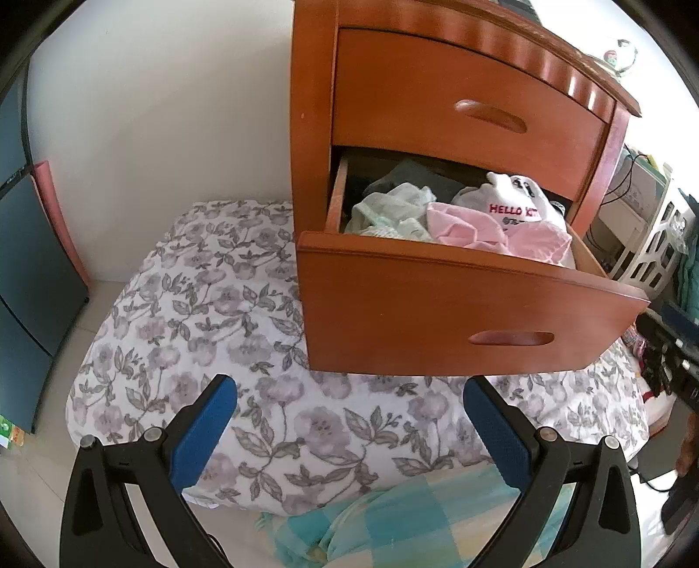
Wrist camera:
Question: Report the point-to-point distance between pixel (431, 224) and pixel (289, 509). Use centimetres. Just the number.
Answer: 35.4

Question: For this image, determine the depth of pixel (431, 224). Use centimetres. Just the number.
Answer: 23.7

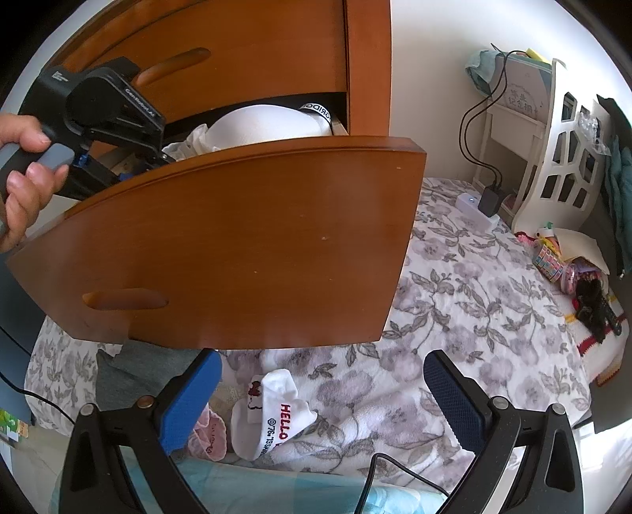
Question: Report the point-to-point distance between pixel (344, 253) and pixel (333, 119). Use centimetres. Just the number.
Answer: 19.7

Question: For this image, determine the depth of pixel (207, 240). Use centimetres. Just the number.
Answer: 9.9

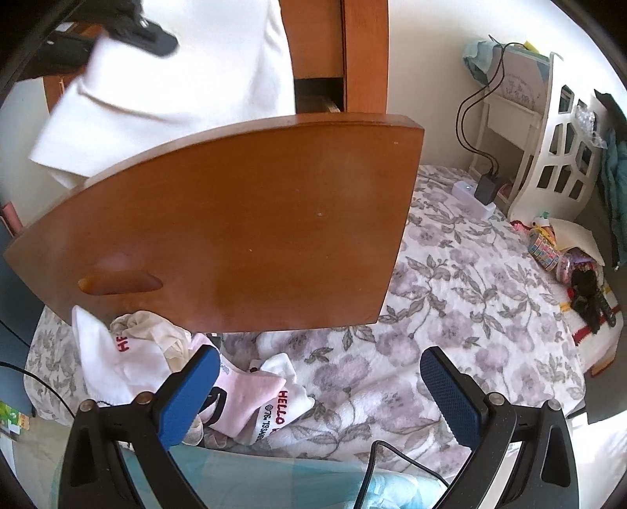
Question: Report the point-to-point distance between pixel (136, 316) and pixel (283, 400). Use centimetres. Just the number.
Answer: 16.0

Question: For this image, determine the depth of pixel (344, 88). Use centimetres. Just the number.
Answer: 19.6

